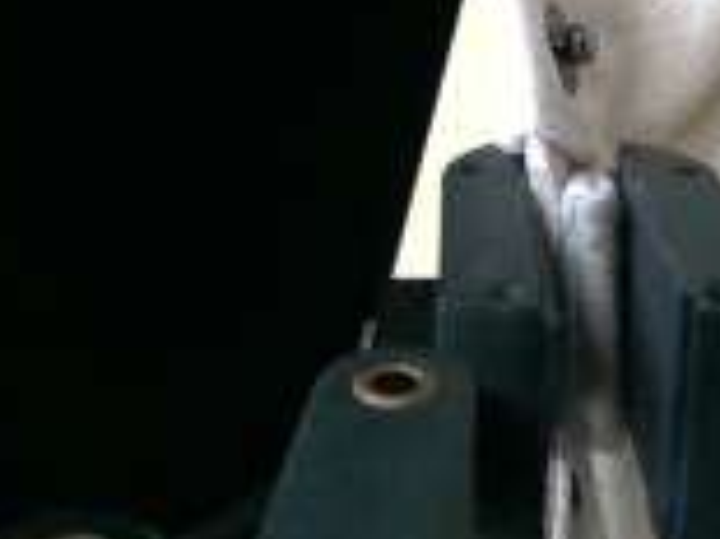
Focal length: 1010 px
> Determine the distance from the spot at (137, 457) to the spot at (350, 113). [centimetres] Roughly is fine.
48 centimetres
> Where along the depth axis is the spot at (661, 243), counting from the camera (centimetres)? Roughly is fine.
8 centimetres
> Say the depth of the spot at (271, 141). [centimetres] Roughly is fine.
119 centimetres
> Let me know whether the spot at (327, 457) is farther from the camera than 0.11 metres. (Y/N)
N
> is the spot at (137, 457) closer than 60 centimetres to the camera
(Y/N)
N
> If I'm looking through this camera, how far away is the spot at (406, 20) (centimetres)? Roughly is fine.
121 centimetres
